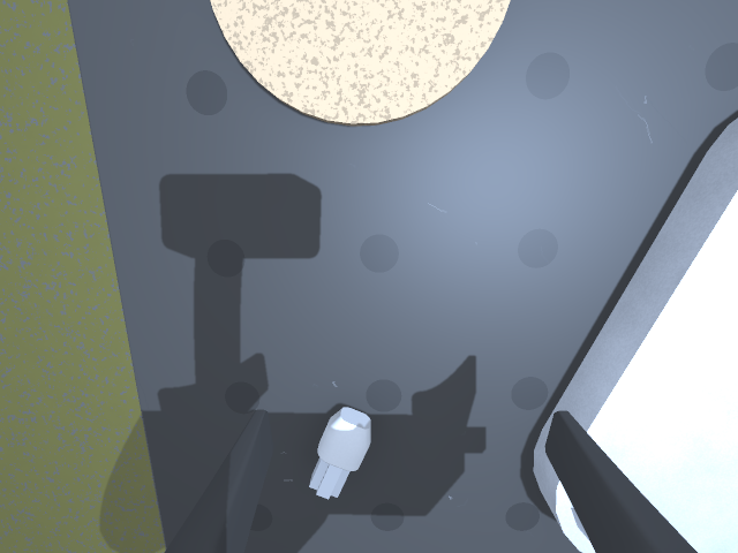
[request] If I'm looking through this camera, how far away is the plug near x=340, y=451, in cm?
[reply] 13.0 cm.
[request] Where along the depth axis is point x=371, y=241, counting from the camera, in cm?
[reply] 12.8 cm.
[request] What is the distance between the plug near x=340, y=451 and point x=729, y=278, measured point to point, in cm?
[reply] 14.5 cm.
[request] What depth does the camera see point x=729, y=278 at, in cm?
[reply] 12.3 cm.
